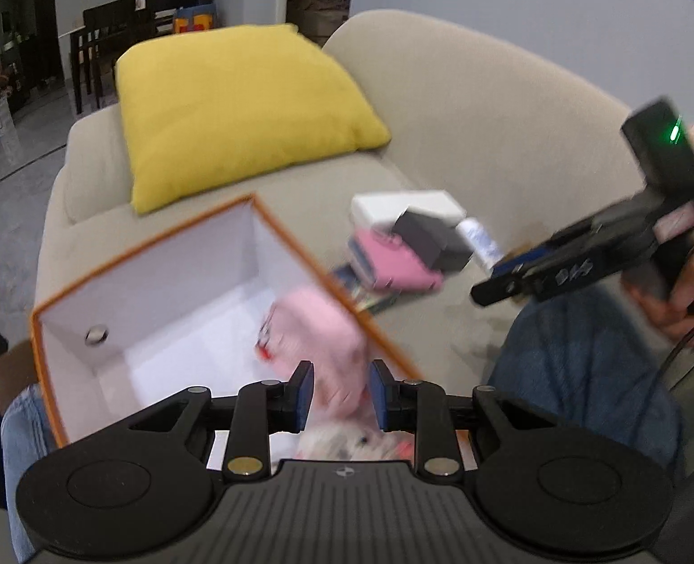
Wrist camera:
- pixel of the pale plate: No pale plate visible
